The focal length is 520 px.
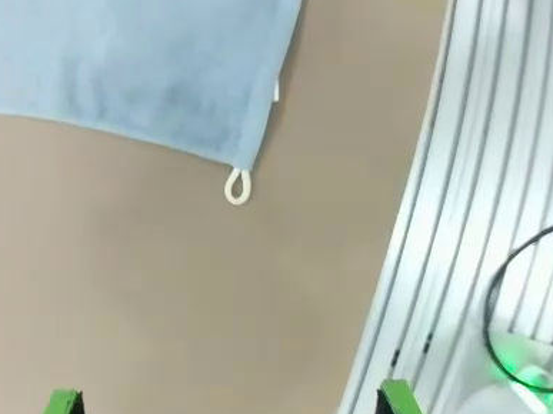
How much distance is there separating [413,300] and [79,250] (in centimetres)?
35.7

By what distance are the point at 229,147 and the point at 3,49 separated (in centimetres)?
27.5

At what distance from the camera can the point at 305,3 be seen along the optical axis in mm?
430

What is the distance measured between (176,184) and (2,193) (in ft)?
0.645

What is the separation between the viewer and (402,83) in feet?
1.372

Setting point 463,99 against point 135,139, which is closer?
point 135,139

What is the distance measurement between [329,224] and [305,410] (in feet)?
0.549

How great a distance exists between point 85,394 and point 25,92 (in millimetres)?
316

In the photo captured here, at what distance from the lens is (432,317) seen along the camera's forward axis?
0.552 meters

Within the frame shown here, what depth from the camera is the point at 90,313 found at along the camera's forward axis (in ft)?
1.547

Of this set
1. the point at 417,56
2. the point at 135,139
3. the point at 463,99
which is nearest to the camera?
the point at 417,56

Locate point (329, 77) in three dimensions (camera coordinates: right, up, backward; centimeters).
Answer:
(4.5, 10.9, -42.9)

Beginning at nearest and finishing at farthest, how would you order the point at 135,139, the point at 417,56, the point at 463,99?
the point at 417,56 → the point at 135,139 → the point at 463,99

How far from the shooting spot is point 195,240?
452 mm

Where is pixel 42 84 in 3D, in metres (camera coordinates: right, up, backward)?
(-0.230, 0.126, -0.472)

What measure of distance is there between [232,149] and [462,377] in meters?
0.365

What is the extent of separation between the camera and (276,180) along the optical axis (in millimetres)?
439

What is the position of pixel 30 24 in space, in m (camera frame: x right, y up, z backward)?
(-0.248, 0.194, -0.473)

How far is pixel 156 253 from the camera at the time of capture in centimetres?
45.8

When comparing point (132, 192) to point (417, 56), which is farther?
point (132, 192)

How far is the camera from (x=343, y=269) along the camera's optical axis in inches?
16.95

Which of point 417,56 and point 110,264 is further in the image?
point 110,264

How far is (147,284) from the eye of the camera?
46.1 centimetres
